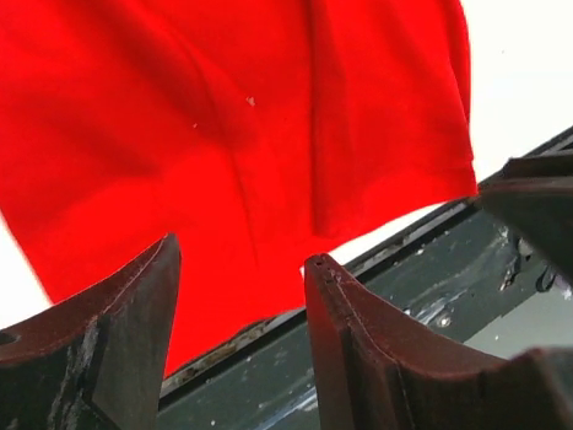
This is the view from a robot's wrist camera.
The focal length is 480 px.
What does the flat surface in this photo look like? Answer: It is a plain white surface with a dark, scuffed edge.
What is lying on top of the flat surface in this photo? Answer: A piece of red fabric
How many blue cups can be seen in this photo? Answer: Zero
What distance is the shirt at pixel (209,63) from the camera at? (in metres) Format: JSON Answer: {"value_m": 0.191}
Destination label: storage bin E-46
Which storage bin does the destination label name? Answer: Bin E-46
